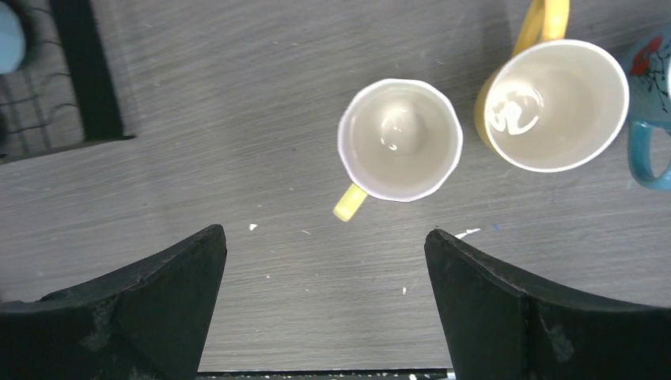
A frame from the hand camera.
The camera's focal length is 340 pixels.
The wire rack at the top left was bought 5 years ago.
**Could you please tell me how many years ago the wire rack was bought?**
5 years ago

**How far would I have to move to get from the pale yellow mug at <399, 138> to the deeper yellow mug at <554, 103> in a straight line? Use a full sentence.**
Measured in 3D, the distance from the pale yellow mug at <399, 138> to the deeper yellow mug at <554, 103> is 132 millimeters.

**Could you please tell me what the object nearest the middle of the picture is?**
A mug with a pale yellow handle

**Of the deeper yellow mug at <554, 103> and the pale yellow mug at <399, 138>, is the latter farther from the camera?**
yes

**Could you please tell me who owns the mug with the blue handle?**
I'm sorry, but the photo can't show who owns it.

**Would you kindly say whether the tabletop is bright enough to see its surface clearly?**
Yes, the lighting is bright enough to see the grain and marks on the tabletop.

